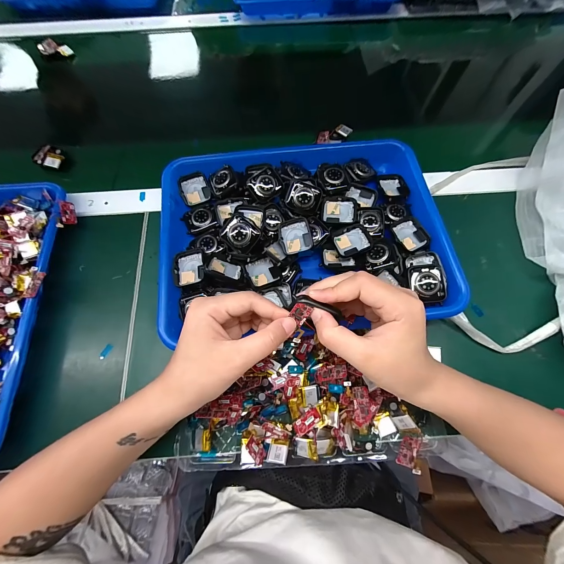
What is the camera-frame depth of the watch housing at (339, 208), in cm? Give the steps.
Opposite edges: (321, 210), (357, 210)
Actual span parallel to the image plane ≈ 4.3 cm
Span in the image = 357 - 321 = 36 px
Focal length ≈ 260 px
Depth = focal length * actual span / span in the image = 260 * 4.3 / 36 = 31.1 cm
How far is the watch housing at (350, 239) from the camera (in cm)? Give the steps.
Opposite edges: (335, 246), (368, 234)
Actual span parallel to the image plane ≈ 4.2 cm
Span in the image = sqrt((368 - 335)^2 + (246 - 234)^2) = 35 px
Depth = focal length * actual span / span in the image = 260 * 4.2 / 35 = 31.2 cm
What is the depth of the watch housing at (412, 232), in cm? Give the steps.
Opposite edges: (404, 218), (424, 250)
Actual span parallel to the image plane ≈ 4.5 cm
Span in the image = sqrt((424 - 404)^2 + (250 - 218)^2) = 38 px
Depth = focal length * actual span / span in the image = 260 * 4.5 / 38 = 30.8 cm
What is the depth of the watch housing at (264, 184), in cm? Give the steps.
Opposite edges: (264, 165), (264, 202)
Actual span parallel to the image plane ≈ 4.6 cm
Span in the image = 202 - 165 = 37 px
Depth = focal length * actual span / span in the image = 260 * 4.6 / 37 = 32.3 cm
